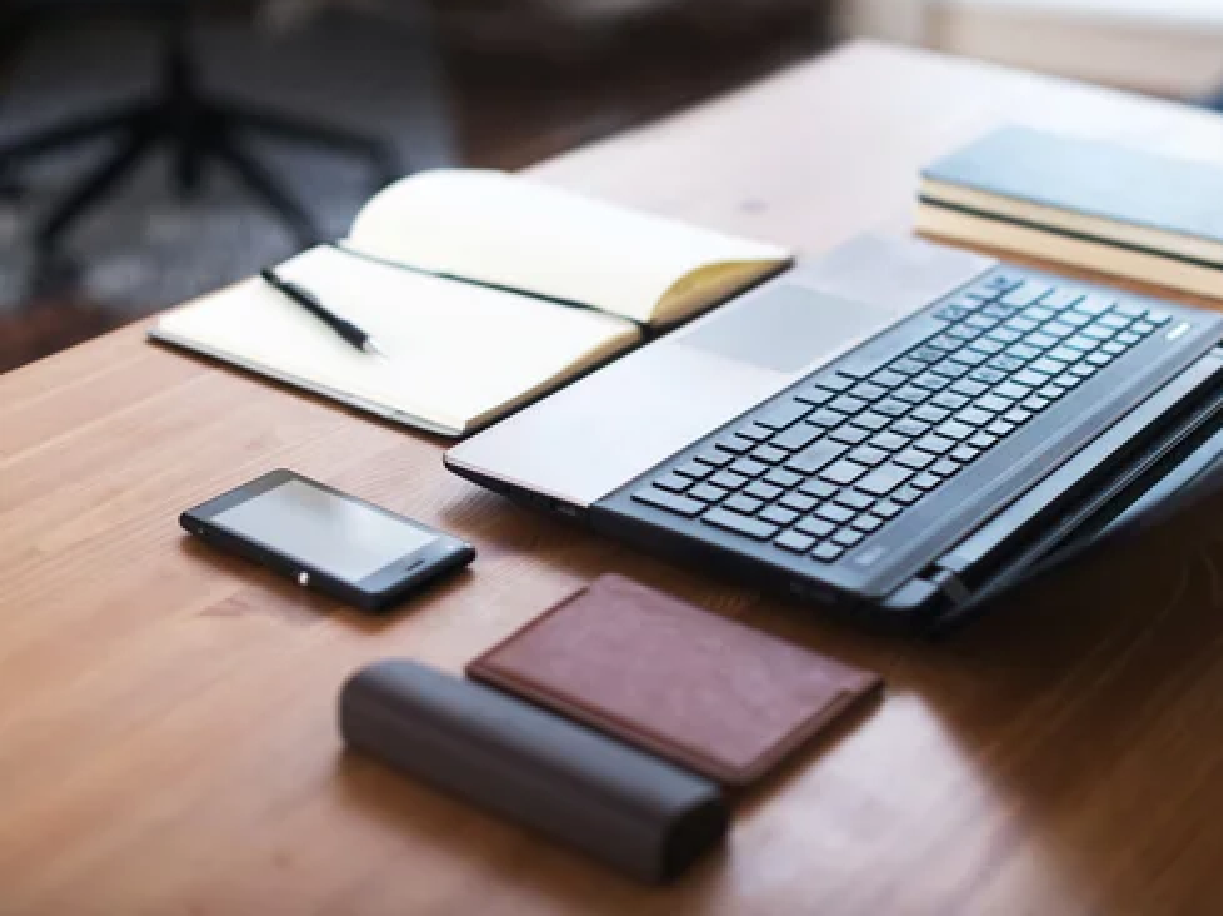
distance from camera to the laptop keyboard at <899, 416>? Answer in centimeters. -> approximately 130.4 cm
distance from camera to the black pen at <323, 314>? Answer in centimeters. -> approximately 142.4 cm
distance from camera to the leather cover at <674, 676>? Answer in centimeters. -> approximately 114.7 cm
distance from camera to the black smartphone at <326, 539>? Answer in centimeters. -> approximately 123.8 cm
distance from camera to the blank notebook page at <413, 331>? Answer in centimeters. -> approximately 142.2 cm
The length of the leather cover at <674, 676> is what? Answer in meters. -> approximately 0.142 m
